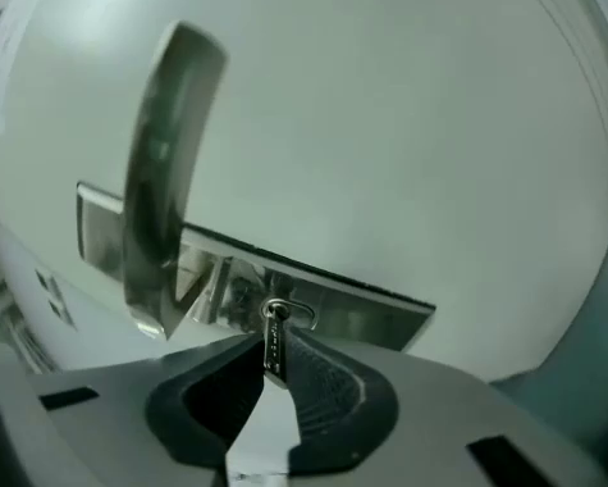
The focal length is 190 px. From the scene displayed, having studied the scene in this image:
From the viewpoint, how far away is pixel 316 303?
152 millimetres

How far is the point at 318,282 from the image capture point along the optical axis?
0.141m

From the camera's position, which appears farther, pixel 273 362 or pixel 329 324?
pixel 329 324

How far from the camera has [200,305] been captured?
0.451 ft

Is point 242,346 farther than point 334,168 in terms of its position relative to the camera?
No

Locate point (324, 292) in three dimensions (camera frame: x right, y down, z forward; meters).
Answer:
(0.016, 0.037, 0.145)

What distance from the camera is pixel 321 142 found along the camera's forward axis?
0.374 feet

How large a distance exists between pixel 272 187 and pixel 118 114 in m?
0.134

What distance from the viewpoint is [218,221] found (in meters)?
0.123

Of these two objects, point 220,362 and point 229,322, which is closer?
point 220,362

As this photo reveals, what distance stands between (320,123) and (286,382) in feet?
0.516

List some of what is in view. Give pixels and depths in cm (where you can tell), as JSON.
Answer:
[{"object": "lever handle", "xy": [164, 171]}, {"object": "steel lock plate", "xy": [360, 304], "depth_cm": 15.3}, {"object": "key", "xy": [274, 326]}]

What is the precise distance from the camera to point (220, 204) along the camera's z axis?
12.0 cm

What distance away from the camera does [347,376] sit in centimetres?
6.6

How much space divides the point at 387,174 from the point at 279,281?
106 mm

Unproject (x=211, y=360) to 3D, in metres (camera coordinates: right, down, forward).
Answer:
(-0.036, 0.048, 0.067)

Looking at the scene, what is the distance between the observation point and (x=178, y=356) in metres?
0.063
